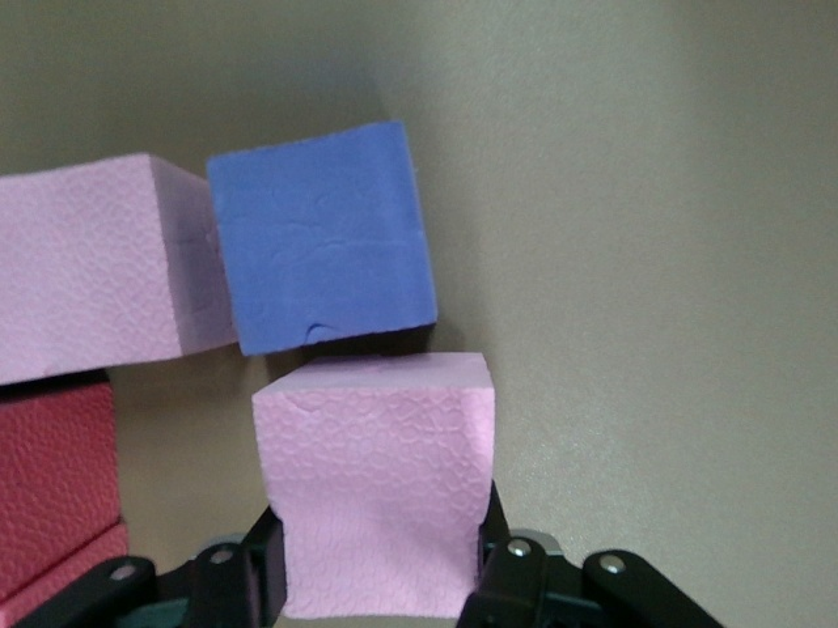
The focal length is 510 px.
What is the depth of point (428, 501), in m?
0.127
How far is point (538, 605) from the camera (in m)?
0.097
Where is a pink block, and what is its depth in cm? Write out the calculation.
Pixel: (376, 444)
Edges: (265, 487), (489, 484)
Apparent size = √((489 − 265)² + (487 − 484)²) = 224 px
Physical size ≈ 5.7 cm
Distance = focal length × physical size / apparent size = 510 × 5.7 / 224 = 13.0 cm
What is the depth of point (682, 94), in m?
0.196
